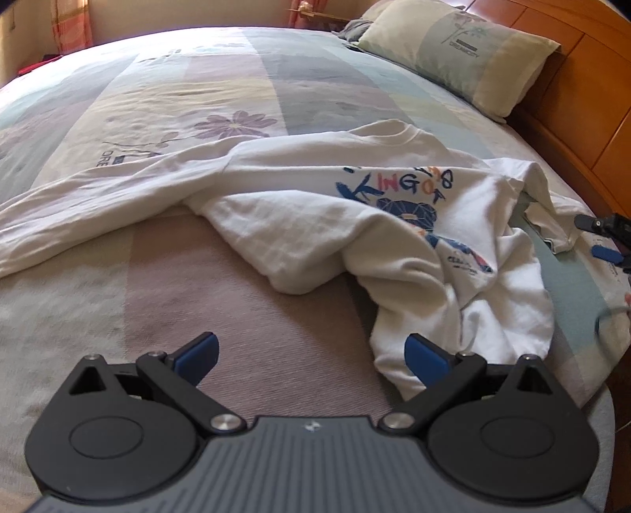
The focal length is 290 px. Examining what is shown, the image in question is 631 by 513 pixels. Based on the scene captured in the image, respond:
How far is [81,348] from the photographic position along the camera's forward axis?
0.499 ft

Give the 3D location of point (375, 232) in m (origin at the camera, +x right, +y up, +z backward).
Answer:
(0.039, 0.022, -0.184)

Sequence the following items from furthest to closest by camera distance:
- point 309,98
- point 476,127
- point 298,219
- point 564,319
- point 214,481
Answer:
1. point 476,127
2. point 309,98
3. point 564,319
4. point 298,219
5. point 214,481

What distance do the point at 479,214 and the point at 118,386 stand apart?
1.063 ft

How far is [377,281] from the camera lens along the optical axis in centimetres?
19.1

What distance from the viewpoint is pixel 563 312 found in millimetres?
254

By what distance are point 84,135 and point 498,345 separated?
52.3cm

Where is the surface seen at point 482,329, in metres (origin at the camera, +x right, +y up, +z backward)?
(0.115, -0.043, -0.175)

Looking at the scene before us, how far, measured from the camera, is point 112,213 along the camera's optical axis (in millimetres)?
203

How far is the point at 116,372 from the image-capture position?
0.080 meters

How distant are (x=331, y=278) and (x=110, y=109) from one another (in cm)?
45.3

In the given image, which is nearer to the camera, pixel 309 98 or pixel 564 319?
pixel 564 319

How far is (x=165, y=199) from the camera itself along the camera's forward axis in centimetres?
22.1

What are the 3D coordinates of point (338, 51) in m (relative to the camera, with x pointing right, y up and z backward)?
(0.078, 0.686, -0.761)

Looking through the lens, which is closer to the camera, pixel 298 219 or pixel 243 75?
pixel 298 219

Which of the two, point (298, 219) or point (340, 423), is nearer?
point (340, 423)

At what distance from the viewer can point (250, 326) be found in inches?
7.55

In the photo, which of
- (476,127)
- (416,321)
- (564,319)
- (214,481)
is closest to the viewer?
(214,481)

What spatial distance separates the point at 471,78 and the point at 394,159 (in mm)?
591

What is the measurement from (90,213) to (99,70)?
66.5 centimetres

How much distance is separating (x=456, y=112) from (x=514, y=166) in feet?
0.980

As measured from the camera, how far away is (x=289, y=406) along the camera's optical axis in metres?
0.165

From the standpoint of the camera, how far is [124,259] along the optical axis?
20.1 centimetres
